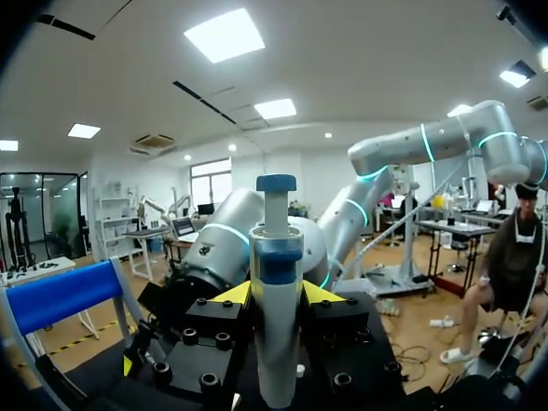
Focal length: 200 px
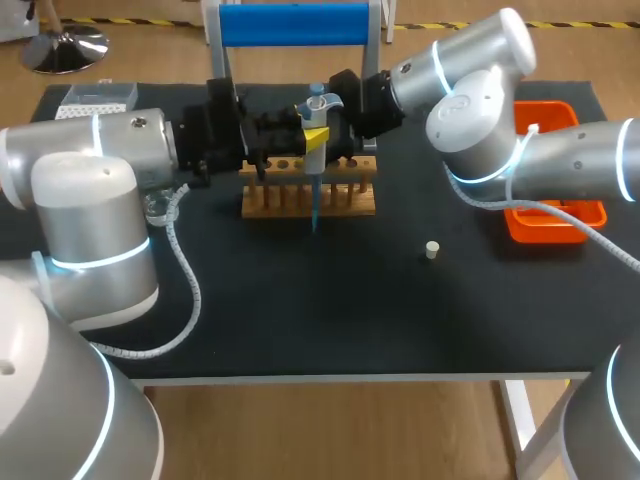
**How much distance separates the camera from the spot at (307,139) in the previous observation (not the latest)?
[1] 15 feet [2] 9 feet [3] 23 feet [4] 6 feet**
1

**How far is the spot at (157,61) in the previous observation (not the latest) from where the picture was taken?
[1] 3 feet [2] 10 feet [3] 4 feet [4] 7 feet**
3

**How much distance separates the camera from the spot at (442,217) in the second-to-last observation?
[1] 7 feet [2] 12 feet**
2

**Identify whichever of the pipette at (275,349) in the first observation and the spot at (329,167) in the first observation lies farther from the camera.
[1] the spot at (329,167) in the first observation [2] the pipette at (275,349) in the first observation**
1

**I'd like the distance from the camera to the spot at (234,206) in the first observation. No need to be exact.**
1 foot

